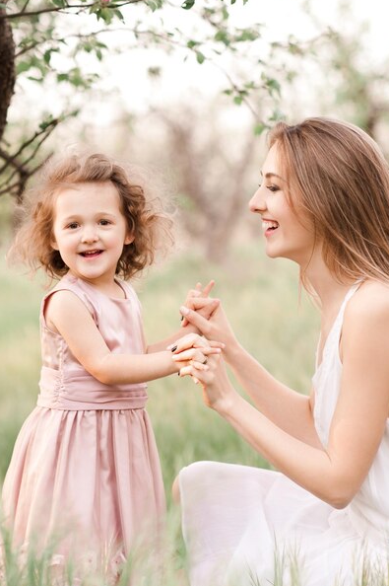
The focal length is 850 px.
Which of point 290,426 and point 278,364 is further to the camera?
point 278,364

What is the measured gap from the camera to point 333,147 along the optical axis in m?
2.51

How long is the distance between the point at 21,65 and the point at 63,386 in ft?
4.68

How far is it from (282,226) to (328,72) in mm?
8300

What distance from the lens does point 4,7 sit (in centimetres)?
272

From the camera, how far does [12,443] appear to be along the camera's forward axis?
4.72 meters

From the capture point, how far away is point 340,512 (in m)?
2.61

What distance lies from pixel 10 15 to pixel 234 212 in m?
11.2

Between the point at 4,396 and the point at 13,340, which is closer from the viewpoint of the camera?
the point at 4,396

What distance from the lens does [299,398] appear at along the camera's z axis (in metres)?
2.91

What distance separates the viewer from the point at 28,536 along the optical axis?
8.02 feet

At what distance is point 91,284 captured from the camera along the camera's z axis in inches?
105

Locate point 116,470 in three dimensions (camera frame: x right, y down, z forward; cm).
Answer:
(-23, 53, 255)

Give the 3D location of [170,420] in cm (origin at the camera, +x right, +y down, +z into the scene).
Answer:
(-14, 76, 504)

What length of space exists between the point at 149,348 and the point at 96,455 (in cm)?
44

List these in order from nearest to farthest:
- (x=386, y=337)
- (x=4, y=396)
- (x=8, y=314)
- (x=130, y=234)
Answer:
1. (x=386, y=337)
2. (x=130, y=234)
3. (x=4, y=396)
4. (x=8, y=314)

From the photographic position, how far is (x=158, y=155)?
1584 centimetres

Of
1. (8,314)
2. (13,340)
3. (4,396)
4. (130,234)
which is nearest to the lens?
(130,234)

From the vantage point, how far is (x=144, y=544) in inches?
82.3

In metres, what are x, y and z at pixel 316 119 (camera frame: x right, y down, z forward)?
(0.38, -0.53, 2.61)

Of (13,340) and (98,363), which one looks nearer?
(98,363)

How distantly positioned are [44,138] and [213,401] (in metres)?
1.38

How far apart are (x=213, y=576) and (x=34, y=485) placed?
72 centimetres
